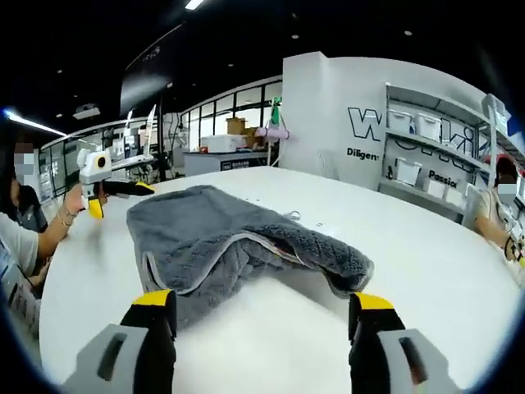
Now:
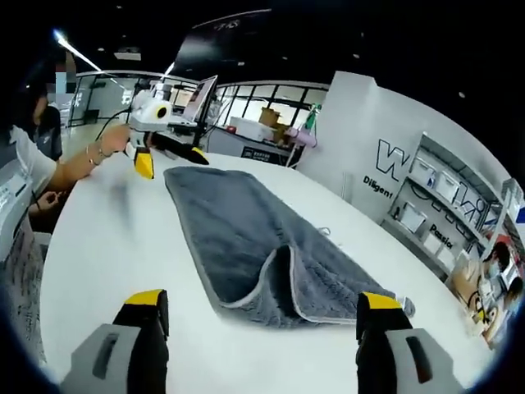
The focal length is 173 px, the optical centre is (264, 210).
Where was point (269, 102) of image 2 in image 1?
[233, 112]
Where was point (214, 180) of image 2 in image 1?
[172, 203]
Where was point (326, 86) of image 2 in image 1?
[280, 77]
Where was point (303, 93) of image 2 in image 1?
[262, 91]
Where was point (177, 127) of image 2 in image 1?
[136, 166]
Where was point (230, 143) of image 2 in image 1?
[206, 163]
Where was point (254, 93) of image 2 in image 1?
[217, 109]
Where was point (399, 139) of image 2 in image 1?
[367, 99]
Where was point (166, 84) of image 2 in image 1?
[132, 128]
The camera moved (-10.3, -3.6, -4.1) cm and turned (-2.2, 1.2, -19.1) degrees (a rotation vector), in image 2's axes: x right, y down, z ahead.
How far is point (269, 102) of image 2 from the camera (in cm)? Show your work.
Match in image 1: (233, 112)
Lens distortion: too large to triangulate
Estimated depth: about 354.7 cm
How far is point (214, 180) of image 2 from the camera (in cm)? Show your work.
Match in image 1: (172, 203)
Lens distortion: too large to triangulate
Estimated depth: about 48.4 cm
